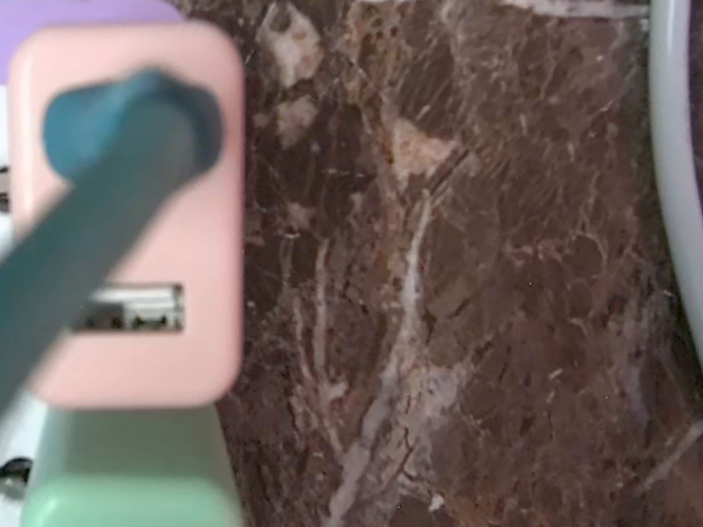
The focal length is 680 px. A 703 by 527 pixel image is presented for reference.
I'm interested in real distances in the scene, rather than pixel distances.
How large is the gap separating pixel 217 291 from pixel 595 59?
134 millimetres

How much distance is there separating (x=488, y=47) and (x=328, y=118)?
3.9 centimetres

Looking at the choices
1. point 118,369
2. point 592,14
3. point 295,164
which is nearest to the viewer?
point 118,369

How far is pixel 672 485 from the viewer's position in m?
0.207

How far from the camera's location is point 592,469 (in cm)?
19.8

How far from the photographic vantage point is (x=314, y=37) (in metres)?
0.153

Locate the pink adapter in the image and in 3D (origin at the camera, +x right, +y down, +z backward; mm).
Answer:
(206, 234), at (-15, -3, -71)

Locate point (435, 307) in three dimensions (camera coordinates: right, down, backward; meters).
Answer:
(0.017, 0.009, -0.175)

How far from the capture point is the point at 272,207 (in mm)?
155

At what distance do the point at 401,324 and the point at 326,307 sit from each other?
0.060ft

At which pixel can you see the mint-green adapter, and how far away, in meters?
(128,515), 0.073 meters

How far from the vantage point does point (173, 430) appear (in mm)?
86

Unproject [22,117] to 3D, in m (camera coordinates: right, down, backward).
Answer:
(-0.033, -0.014, -0.063)

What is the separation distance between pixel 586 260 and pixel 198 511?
133mm

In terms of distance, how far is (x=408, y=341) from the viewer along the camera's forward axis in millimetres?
174

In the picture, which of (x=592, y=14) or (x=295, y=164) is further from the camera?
(x=592, y=14)

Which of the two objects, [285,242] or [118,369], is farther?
[285,242]

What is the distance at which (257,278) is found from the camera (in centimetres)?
15.7

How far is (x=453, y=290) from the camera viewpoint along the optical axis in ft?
0.577
